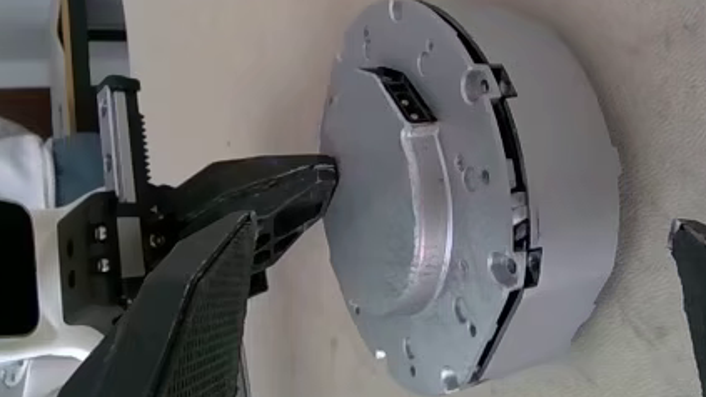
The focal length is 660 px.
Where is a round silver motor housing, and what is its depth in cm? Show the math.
Position in the image: (471, 221)
Endpoints: (469, 7), (469, 384)
Apparent span = 384 − 7 = 377 px
Physical span ≈ 7.8 cm
Depth = focal length × physical span / apparent span = 660 × 7.8 / 377 = 13.7 cm
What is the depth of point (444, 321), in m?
0.139
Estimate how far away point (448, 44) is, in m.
0.133
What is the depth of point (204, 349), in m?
0.076
